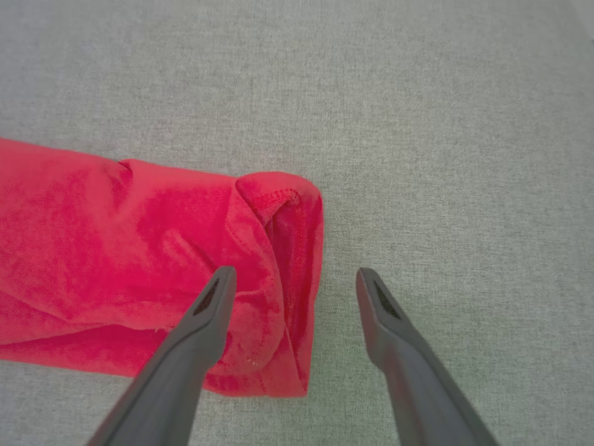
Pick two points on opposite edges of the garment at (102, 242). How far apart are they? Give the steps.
True size ≈ 10.3 cm
Opposite edges: (87, 370), (113, 161)
Size in the image = sqrt((113 - 87)^2 + (370 - 161)^2) = 211 px
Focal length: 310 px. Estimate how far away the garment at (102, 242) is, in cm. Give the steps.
Depth = focal length * true size / size in the image = 310 * 10.3 / 211 = 15.1 cm
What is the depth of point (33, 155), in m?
0.154
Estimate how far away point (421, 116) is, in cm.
19.3
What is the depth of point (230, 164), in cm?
17.7
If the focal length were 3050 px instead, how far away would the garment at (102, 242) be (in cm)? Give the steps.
Depth = focal length * true size / size in the image = 3050 * 10.3 / 211 = 148.9 cm
